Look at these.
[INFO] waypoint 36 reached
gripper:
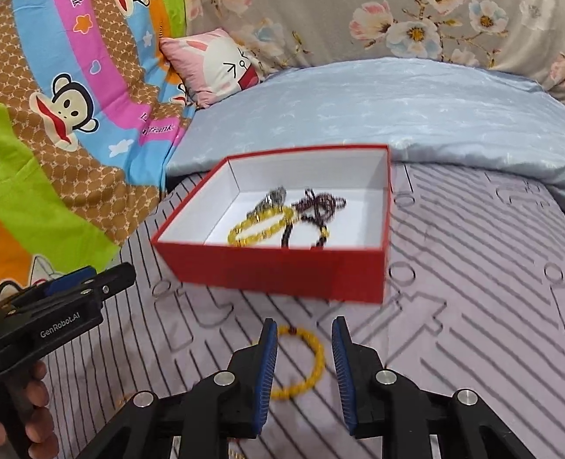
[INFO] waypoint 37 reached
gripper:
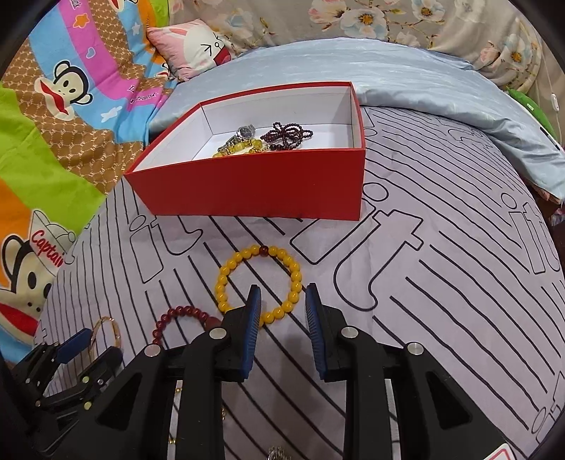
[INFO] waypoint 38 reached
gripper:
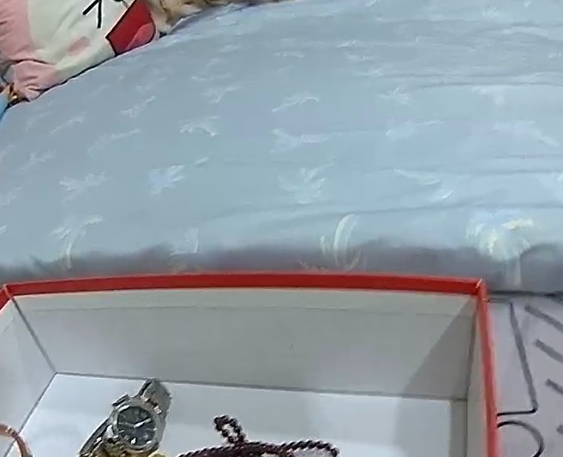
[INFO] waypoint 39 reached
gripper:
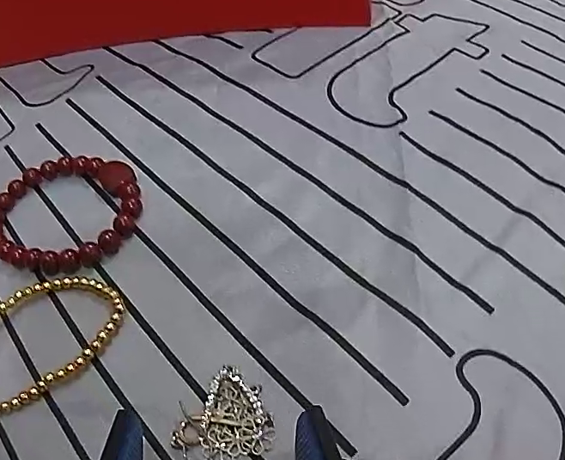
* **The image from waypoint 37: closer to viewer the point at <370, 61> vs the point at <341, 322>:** point at <341, 322>
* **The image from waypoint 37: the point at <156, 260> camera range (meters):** 0.184
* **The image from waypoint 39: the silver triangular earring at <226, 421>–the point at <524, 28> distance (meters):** 0.222
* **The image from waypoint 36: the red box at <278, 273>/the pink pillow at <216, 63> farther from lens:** pink pillow
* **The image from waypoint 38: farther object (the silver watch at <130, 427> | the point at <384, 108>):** point at <384, 108>
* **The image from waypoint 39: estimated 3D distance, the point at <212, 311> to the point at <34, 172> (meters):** 0.105
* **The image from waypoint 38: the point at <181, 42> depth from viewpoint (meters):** 0.850
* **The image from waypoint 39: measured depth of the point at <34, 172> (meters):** 0.201
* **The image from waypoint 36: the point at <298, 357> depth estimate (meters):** 0.195
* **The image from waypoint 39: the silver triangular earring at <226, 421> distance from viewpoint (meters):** 0.130
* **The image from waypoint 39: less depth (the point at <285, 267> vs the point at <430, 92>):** point at <285, 267>
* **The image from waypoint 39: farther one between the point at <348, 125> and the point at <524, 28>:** point at <524, 28>
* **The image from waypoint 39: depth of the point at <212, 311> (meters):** 0.153
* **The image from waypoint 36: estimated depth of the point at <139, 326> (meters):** 0.257
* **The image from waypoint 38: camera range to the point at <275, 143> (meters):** 0.400
